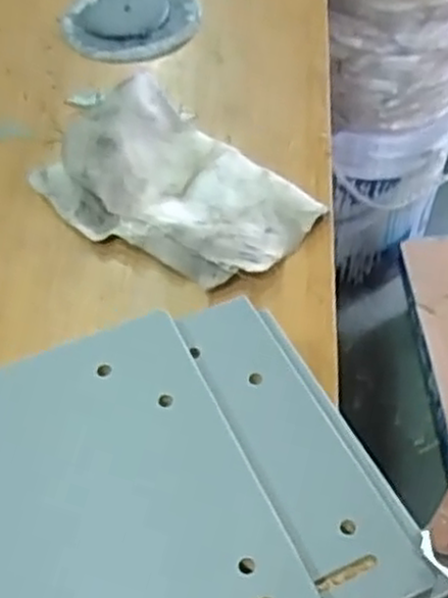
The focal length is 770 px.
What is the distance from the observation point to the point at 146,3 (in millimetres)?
675

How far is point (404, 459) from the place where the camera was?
1251mm

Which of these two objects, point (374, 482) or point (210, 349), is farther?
point (210, 349)

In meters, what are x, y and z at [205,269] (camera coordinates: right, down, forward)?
(-0.012, -0.017, 0.482)

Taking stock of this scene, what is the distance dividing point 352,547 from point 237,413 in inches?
2.38

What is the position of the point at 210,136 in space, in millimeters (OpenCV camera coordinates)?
(-10, -115, 569)

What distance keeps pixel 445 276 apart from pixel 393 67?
0.349m

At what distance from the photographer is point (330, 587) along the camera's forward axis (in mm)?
233

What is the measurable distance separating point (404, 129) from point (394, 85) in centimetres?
8.6

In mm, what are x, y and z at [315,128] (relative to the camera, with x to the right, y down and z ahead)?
(65, -121, 577)

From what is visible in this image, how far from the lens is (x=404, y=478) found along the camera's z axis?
1.228m

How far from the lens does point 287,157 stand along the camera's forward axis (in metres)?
0.563

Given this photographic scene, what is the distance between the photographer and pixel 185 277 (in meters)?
0.487

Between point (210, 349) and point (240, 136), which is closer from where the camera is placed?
point (210, 349)

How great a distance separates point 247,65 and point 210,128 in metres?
0.082

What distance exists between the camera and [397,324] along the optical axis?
144.5 cm

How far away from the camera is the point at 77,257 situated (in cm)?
49.9

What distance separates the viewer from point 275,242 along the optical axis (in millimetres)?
497

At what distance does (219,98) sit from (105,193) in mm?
133

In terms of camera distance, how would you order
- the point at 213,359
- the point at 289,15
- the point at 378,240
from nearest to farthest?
the point at 213,359
the point at 289,15
the point at 378,240

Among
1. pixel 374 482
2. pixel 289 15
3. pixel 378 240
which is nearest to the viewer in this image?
pixel 374 482

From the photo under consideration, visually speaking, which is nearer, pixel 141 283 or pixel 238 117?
pixel 141 283

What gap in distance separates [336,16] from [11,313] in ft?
2.548
